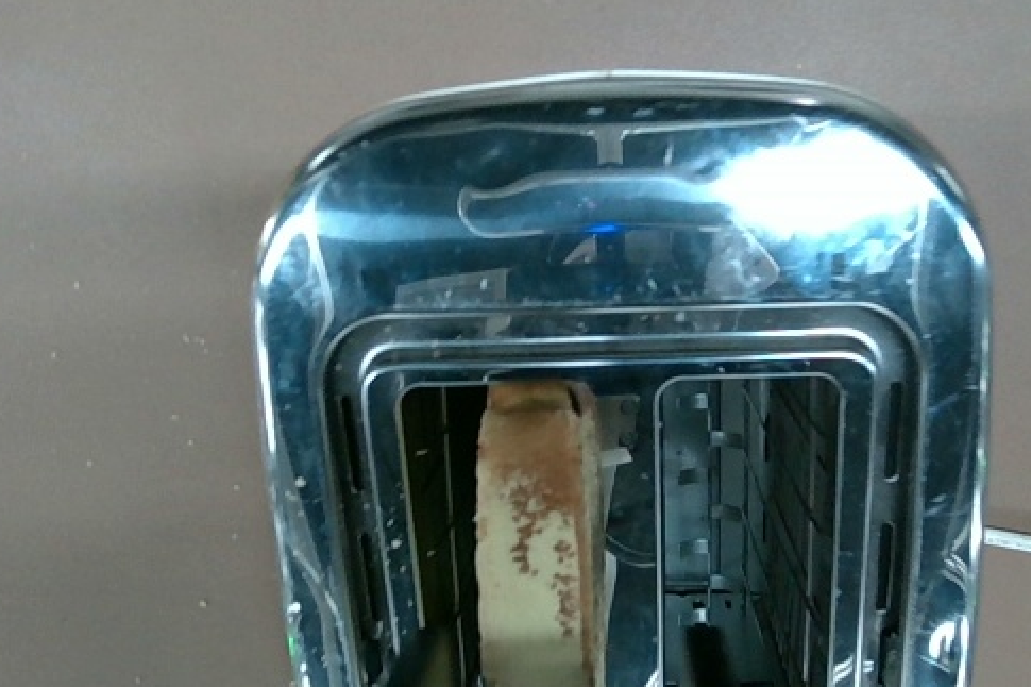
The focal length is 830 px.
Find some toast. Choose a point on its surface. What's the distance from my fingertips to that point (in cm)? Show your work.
Where the fingertips would meet: pixel (565, 668), depth ≈ 16.4 cm
Toast: pixel (536, 539), depth ≈ 13.7 cm
Forward = object depth − fingertip depth = 13.7 − 16.4 = -2.7 cm
Right of the fingertips ≈ -0.3 cm
Down from the fingertips ≈ -3.1 cm
Total distance = √(forward² + right² + down²) = √((-2.7)² + (-0.3)² + (-3.1)²) = 4.1 cm
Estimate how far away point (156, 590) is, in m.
0.38
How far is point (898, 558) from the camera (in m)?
0.17
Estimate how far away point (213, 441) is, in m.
0.36
